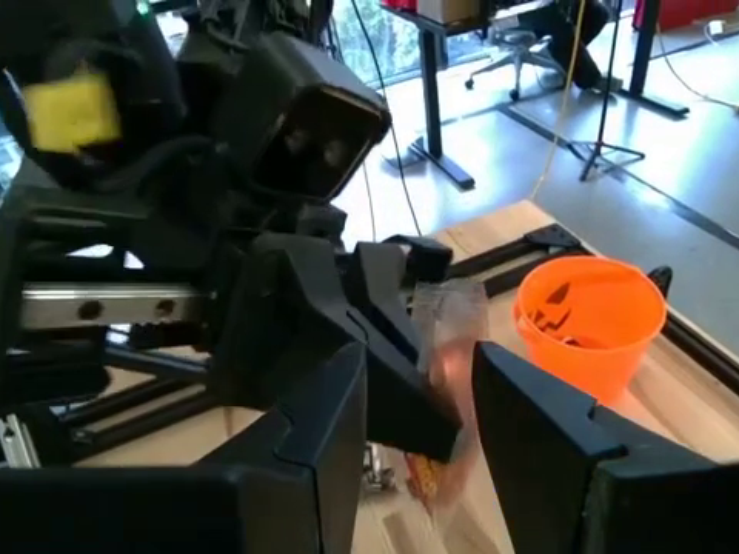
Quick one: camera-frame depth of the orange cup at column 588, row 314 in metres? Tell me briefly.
Close to 0.60 metres.
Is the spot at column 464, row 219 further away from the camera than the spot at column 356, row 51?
nope
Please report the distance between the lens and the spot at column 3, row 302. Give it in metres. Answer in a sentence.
The camera is 0.12 metres from the spot at column 3, row 302.
